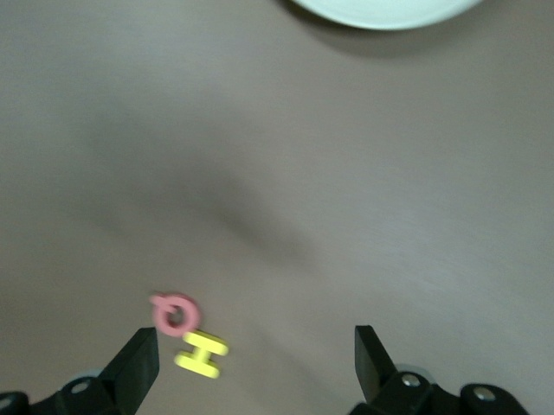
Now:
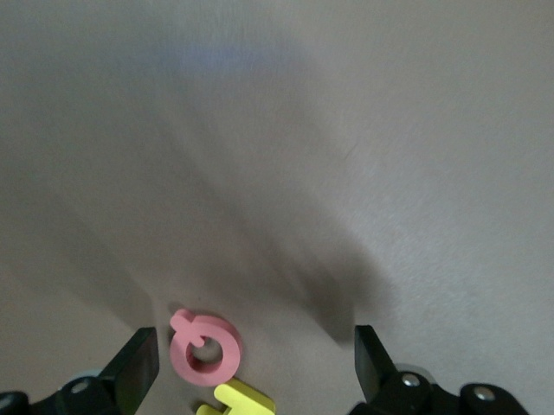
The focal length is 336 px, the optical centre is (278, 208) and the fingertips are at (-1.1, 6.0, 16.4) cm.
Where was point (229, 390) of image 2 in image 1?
[196, 336]
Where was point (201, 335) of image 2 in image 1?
[172, 305]
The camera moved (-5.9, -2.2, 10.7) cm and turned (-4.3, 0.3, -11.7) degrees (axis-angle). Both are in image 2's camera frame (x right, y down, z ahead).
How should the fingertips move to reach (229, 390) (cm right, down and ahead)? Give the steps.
Match in image 1: (196, 336)
Lens distortion: small
Corrected for the turn = (196, 336) rotated by (4.3, -0.3, 11.7) degrees = (175, 289)
Shift in y = 289 - 390 = -101 px
Pixels from centre = 289 - 208 = 81 px
Depth = (focal length * move down - pixels from centre * move ahead) / shift = (336 * (-2.2) - 81 * 10.7) / (-101) = (-739.2 - 866.7) / (-101) = -1605.9 / (-101) = 15.9 cm
Right of the camera = (x - centre x) * depth / focal length = (229 - 278) * 15.9 / 336 = -2.3 cm
Down from the camera = (y - centre y) * depth / focal length = (390 - 208) * 15.9 / 336 = 8.6 cm
From the fingertips = (right, down, depth) - fingertips = (-2.3, 8.6, 15.9) - (-1.1, 6.0, 16.4) = (-1.2, 2.6, -0.5) cm
Is that point where the fingertips would close? no
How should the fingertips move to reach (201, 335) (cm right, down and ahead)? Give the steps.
Match in image 1: (172, 305)
Lens distortion: small
Corrected for the turn = (172, 305) rotated by (4.3, -0.3, 11.7) degrees = (157, 255)
Shift in y = 255 - 335 = -80 px
Pixels from centre = 255 - 208 = 47 px
Depth = (focal length * move down - pixels from centre * move ahead) / shift = (336 * (-2.2) - 47 * 10.7) / (-80) = (-739.2 - 502.9) / (-80) = -1242.1 / (-80) = 15.5 cm
Right of the camera = (x - centre x) * depth / focal length = (201 - 278) * 15.5 / 336 = -3.6 cm
Down from the camera = (y - centre y) * depth / focal length = (335 - 208) * 15.5 / 336 = 5.9 cm
From the fingertips = (right, down, depth) - fingertips = (-3.6, 5.9, 15.5) - (-1.1, 6.0, 16.4) = (-2.5, -0.1, -0.9) cm
Is that point where the fingertips would close? maybe
